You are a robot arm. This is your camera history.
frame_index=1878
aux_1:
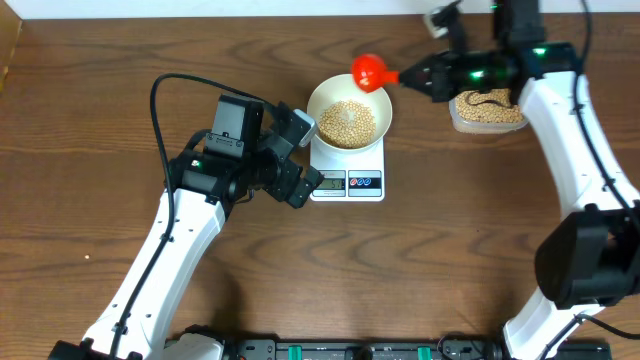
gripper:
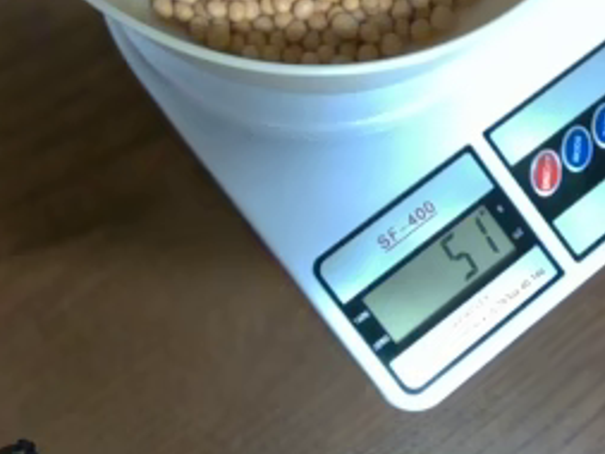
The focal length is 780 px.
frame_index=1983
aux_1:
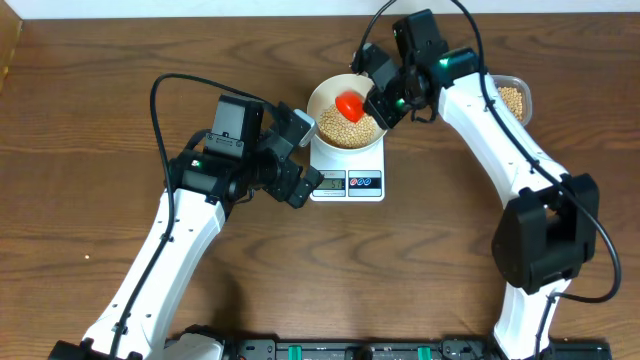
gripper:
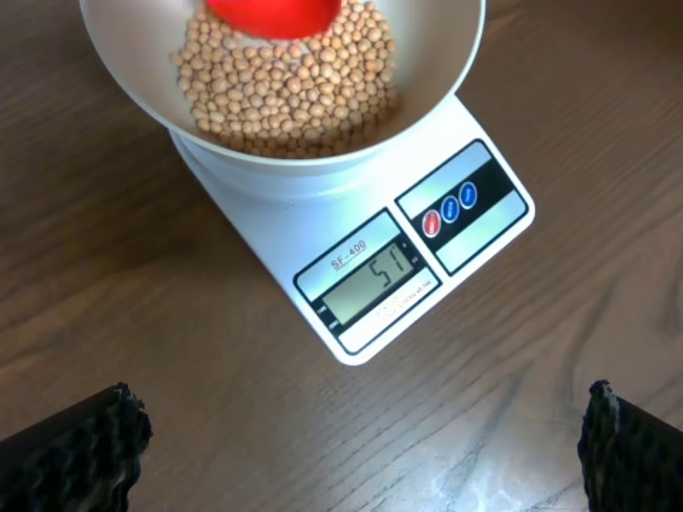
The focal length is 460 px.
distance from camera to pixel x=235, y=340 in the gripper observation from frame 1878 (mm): 271
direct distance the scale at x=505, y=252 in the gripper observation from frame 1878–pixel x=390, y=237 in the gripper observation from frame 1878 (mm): 39
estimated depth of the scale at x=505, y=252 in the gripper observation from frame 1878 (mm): 256
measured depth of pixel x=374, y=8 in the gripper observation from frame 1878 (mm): 239
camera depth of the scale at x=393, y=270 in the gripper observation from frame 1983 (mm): 261
